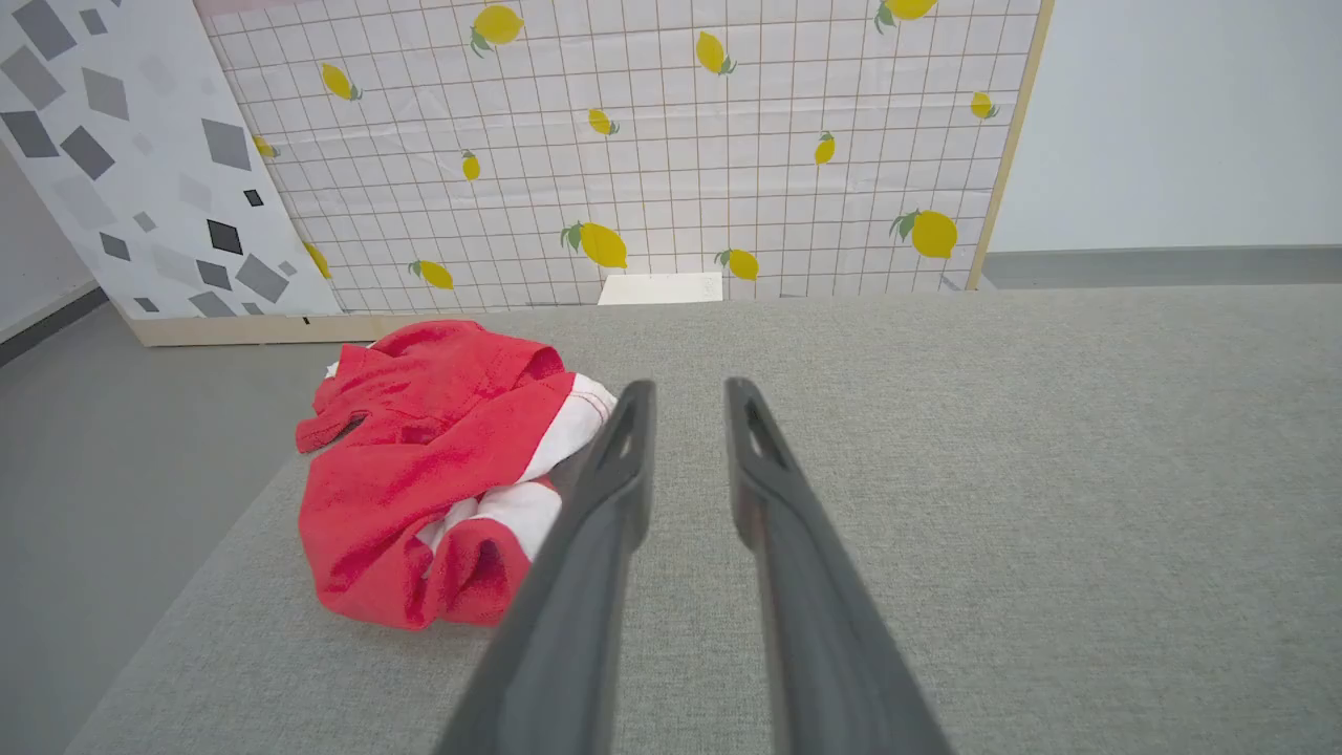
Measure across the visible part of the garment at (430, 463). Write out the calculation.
Real span ≈ 16.4 cm
Edge pixels: (350, 616), (498, 335)
Span in pixels = √((498 − 350)² + (616 − 335)²) = 318 px
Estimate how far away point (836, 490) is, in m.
0.278
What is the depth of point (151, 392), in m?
1.096
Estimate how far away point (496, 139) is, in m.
0.867
